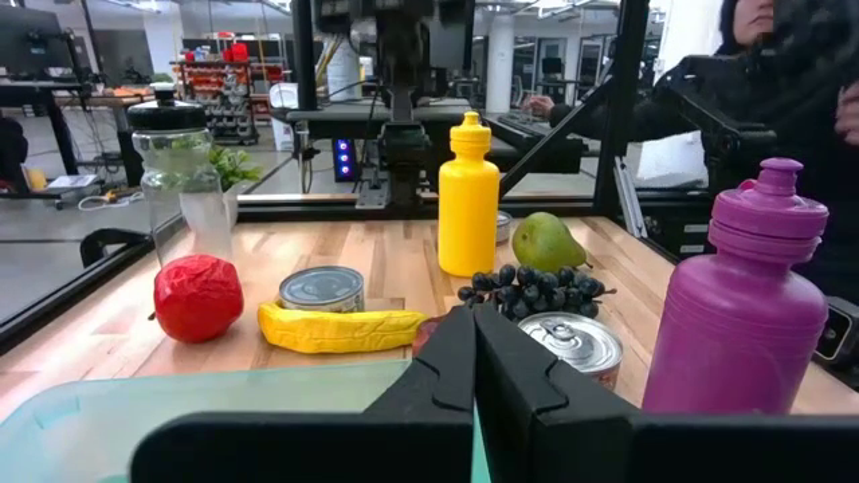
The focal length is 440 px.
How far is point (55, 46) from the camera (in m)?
3.512
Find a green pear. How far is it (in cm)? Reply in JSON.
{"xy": [546, 248], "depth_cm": 52.5}
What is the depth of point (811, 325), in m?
0.209
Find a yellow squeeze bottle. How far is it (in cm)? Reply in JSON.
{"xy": [470, 179], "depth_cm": 49.3}
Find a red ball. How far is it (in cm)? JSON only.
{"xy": [197, 287], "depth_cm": 38.0}
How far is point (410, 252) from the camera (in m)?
0.618
